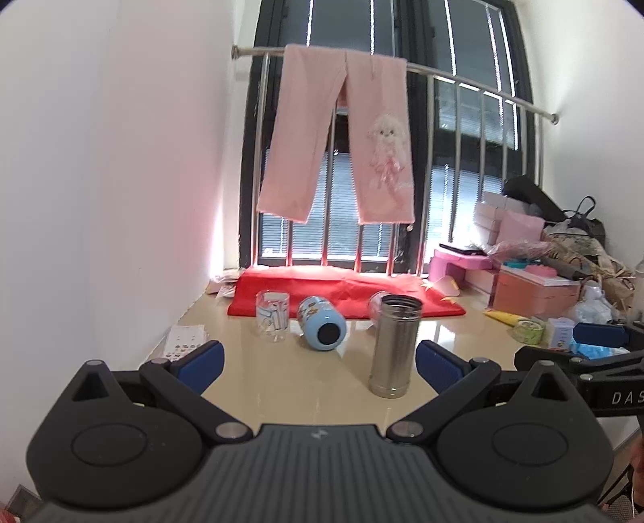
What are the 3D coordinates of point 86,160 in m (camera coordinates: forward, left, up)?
(0.270, 0.290, 0.134)

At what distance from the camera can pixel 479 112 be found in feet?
3.590

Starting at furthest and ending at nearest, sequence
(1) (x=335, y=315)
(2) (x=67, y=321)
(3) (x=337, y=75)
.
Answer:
1. (3) (x=337, y=75)
2. (1) (x=335, y=315)
3. (2) (x=67, y=321)

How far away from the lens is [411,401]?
0.421 metres

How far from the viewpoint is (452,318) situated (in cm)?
77.1

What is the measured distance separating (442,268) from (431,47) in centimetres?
105.4

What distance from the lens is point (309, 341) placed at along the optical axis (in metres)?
0.560

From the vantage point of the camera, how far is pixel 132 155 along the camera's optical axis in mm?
388

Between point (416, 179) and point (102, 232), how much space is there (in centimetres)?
111.8

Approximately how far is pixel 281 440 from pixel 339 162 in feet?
3.719

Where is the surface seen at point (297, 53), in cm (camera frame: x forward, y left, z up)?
(90.9, 8.8, 80.2)

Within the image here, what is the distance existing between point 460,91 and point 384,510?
56.99 inches

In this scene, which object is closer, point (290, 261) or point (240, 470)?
point (240, 470)

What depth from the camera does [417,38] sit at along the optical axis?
1.052m

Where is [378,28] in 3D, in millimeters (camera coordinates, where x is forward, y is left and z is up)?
(1056, -271, 1130)

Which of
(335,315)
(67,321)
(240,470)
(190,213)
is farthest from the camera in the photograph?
(190,213)

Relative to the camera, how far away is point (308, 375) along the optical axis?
489 mm

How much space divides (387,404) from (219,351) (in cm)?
35.8

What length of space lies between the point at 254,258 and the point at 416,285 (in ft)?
2.003

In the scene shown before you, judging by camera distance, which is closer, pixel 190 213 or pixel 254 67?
pixel 190 213

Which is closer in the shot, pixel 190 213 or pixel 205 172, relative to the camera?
pixel 190 213

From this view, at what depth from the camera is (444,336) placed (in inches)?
25.99

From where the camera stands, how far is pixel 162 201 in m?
0.538
